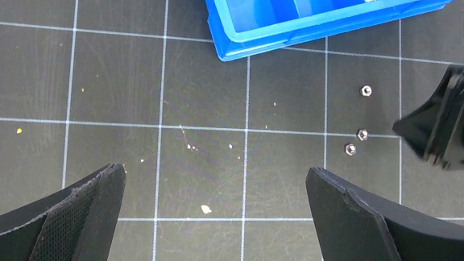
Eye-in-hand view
Decreasing the gripper's distance from the screw located at 362,134 requires a lateral move to the right.
For the nut located at 349,148 to line up with the gripper, a person would need to move it in this view to the left.
